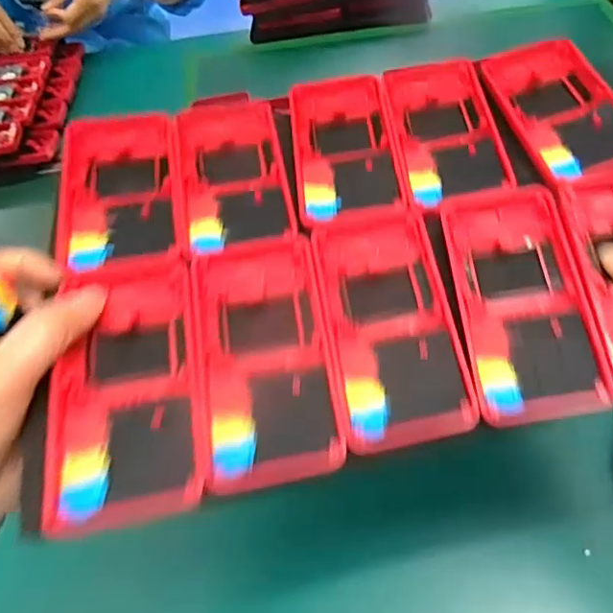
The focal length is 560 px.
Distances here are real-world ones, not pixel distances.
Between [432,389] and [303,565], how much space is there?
18.28 inches

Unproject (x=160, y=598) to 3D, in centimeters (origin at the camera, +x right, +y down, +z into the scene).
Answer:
(-13.5, 28.0, 57.0)

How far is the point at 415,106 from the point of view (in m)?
0.368

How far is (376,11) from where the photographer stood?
80.0cm

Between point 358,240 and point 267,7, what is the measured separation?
25.68 inches

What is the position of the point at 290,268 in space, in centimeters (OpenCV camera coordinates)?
(-0.7, -2.1, 30.4)

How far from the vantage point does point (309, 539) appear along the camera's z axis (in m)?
0.648

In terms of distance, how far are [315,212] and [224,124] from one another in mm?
103

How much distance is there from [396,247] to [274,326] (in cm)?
7.8

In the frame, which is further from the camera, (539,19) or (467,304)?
(539,19)

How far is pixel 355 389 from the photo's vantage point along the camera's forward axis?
265 millimetres

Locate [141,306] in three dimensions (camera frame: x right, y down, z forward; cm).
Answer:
(-8.1, 0.0, 30.1)

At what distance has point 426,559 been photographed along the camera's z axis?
0.652m

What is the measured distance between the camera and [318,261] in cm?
29.7

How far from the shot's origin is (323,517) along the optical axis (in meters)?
0.655

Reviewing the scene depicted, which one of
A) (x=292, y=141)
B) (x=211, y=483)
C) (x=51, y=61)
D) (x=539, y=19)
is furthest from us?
(x=51, y=61)

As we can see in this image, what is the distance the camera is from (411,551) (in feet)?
2.149

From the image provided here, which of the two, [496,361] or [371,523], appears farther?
[371,523]

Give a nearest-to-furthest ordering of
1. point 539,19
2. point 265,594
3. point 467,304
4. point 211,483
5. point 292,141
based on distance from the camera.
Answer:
point 211,483
point 467,304
point 292,141
point 265,594
point 539,19

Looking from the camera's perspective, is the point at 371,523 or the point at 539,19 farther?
the point at 539,19

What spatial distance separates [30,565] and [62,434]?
0.296 meters

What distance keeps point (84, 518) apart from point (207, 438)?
0.181ft

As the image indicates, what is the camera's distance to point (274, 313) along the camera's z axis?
299mm
